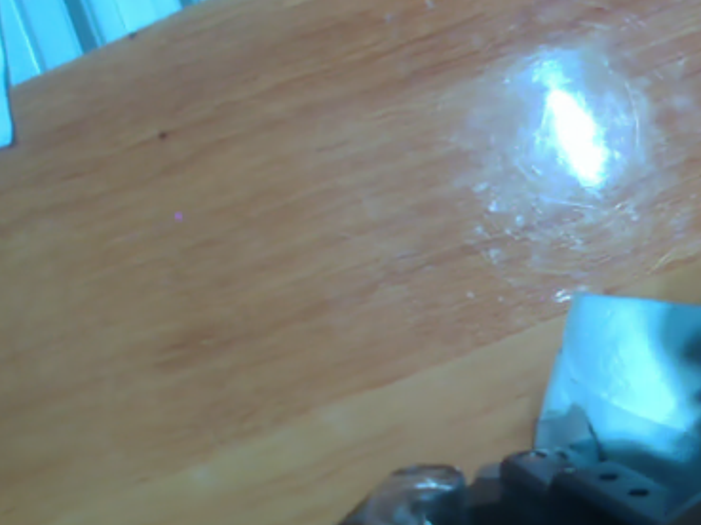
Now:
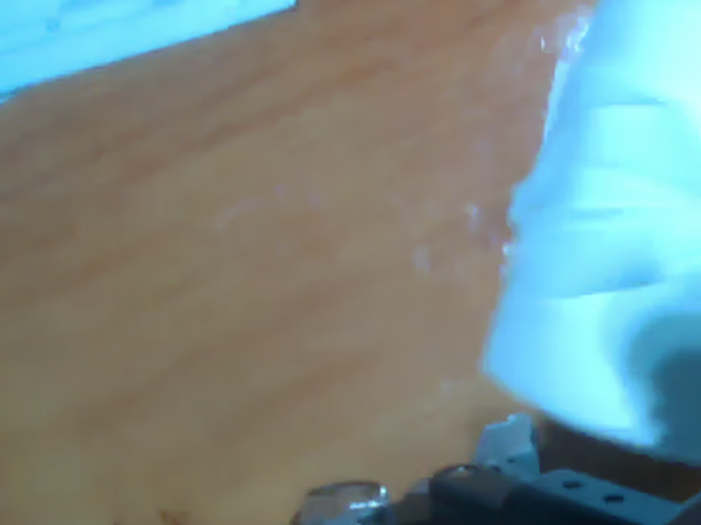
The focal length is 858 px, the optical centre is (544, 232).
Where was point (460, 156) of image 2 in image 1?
[149, 290]
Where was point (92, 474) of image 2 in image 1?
out of view
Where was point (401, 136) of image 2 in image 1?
[98, 266]
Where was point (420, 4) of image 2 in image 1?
[122, 150]
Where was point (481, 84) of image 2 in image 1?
[170, 227]
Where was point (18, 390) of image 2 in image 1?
out of view
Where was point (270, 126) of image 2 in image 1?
out of view
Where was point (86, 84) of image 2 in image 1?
out of view
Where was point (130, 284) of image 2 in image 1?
out of view
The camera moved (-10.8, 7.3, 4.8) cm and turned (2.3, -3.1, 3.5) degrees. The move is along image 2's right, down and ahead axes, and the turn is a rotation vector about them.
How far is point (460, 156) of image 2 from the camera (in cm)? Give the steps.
In image 1: (149, 290)
Lens distortion: small
With the camera's turn undone = (149, 290) rotated by (-2.3, 3.1, -3.5) degrees = (208, 345)
Shift in x = 208 - 460 = -252 px
Pixels from centre = 208 - 544 = -336 px
Depth = (focal length * move right - pixels from centre * move ahead) / shift = (858 * (-10.8) - (-336) * 4.8) / (-252) = (-9266.4 - (-1612.8)) / (-252) = -7653.6 / (-252) = 30.4 cm
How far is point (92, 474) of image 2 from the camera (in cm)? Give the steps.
In image 1: out of view, so can't triangulate
Depth by eye ~ 32.2 cm
